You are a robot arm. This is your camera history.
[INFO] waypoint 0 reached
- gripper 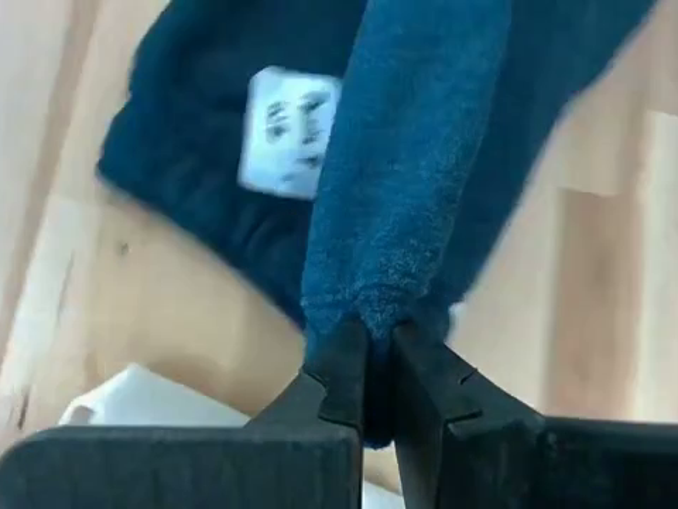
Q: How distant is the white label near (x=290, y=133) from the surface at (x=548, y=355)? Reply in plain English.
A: It's about 151 mm.
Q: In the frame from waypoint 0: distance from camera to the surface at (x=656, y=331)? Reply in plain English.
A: I'd say 215 mm.
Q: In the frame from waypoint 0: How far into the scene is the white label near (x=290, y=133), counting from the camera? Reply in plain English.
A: It's about 191 mm away.
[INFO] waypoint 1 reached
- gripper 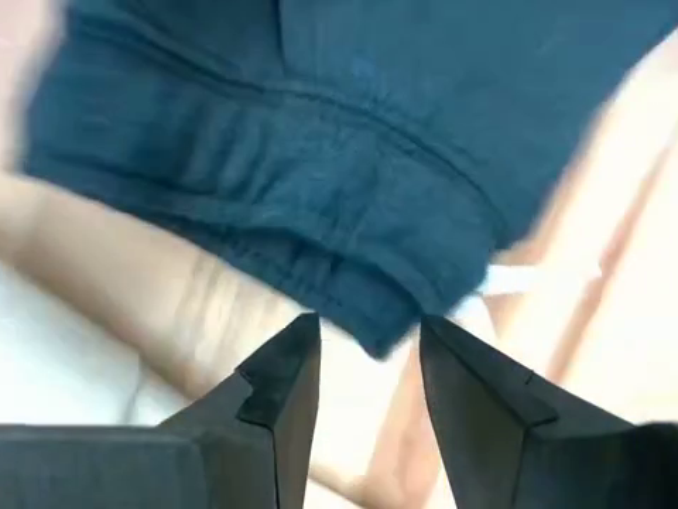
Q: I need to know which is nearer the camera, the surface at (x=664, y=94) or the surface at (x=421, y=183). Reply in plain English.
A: That would be the surface at (x=421, y=183).
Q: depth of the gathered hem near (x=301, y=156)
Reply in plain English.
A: Its depth is about 150 mm.
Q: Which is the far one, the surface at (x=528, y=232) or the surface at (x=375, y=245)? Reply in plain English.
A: I think the surface at (x=528, y=232).
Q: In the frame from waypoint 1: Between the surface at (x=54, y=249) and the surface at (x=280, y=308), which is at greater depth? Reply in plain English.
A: The surface at (x=280, y=308) is farther.
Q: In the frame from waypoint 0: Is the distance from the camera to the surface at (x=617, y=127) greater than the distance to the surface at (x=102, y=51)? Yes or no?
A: Yes.
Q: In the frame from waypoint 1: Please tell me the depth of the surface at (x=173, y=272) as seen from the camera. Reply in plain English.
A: 144 mm.
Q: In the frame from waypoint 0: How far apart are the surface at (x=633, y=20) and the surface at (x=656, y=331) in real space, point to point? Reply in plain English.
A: Around 155 mm, point to point.
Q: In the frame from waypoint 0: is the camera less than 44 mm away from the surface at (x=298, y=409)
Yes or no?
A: No.
